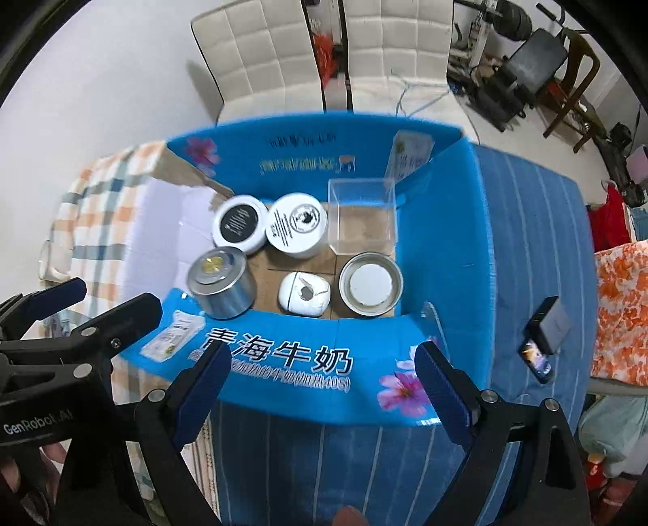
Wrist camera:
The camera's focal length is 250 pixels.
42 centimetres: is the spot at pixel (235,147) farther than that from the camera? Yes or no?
No
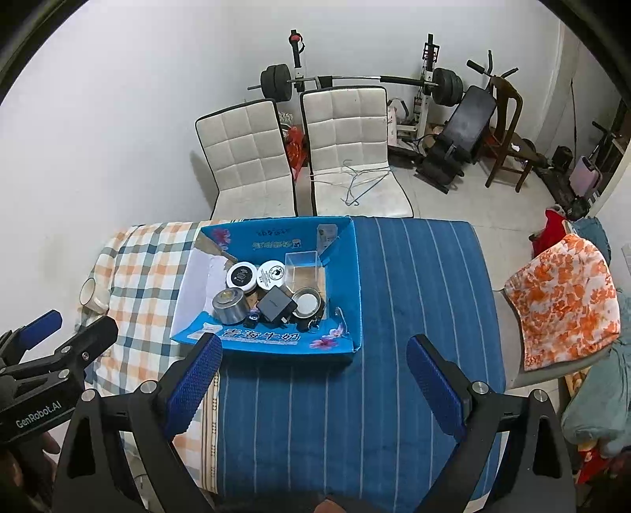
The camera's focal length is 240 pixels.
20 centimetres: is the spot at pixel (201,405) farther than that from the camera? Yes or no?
Yes
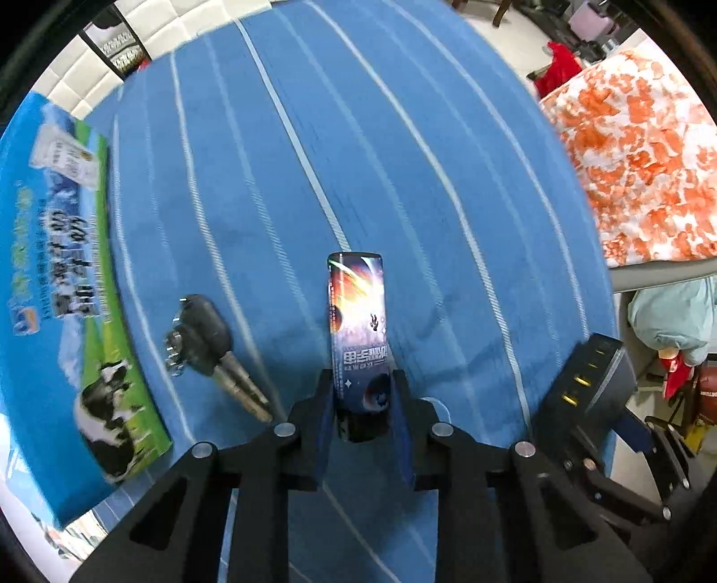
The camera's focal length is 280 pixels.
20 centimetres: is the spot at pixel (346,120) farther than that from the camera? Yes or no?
No
